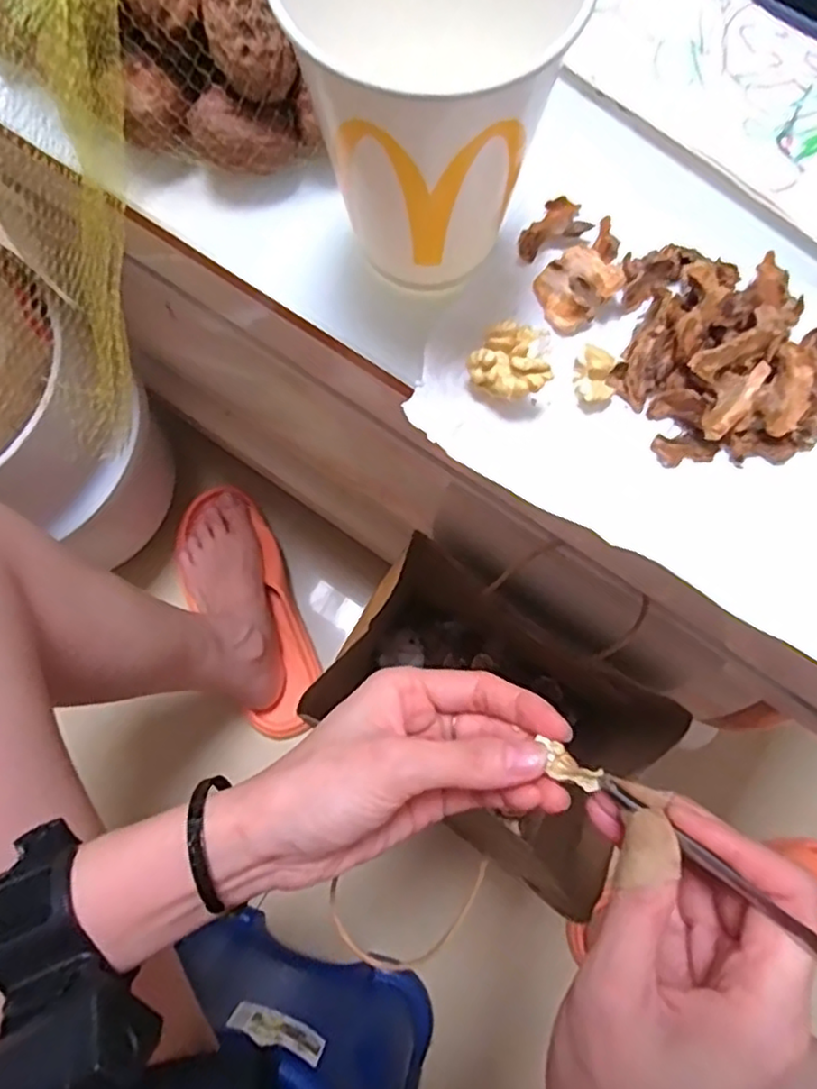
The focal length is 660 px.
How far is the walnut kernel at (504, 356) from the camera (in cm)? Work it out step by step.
Edge pixels: (466, 366), (551, 366)
Actual size ≈ 3.0 cm
Size in pixels = 551 - 466 = 85 px
Depth = focal length × actual size / size in pixels = 660 × 3.0 / 85 = 23.3 cm
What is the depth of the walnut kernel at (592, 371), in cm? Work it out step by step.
Edge pixels: (593, 345), (593, 405)
Actual size ≈ 2.2 cm
Size in pixels = 405 - 345 = 60 px
Depth = focal length × actual size / size in pixels = 660 × 2.2 / 60 = 24.2 cm
